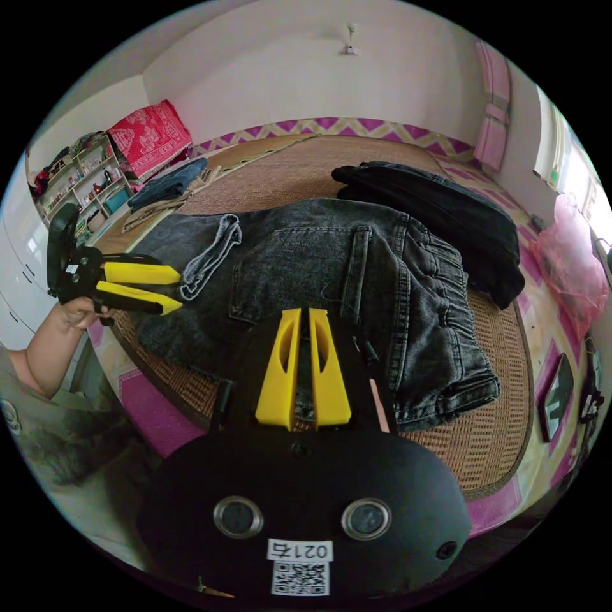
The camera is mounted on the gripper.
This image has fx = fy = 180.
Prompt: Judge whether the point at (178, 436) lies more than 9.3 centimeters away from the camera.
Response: Yep.

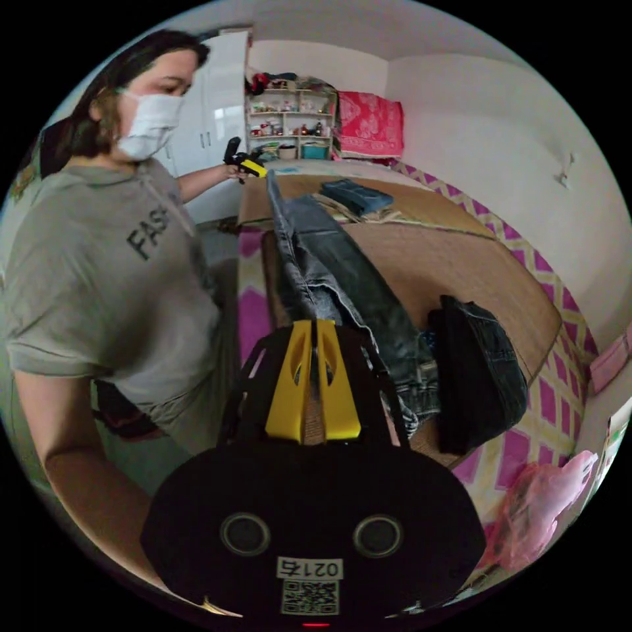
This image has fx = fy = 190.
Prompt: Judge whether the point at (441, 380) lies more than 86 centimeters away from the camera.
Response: Nope.

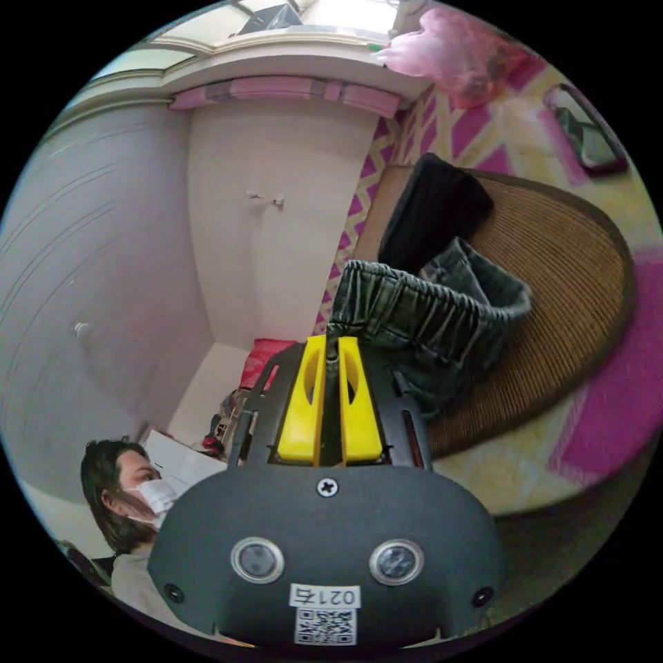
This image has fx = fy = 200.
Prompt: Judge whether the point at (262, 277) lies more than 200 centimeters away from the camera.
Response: Yep.

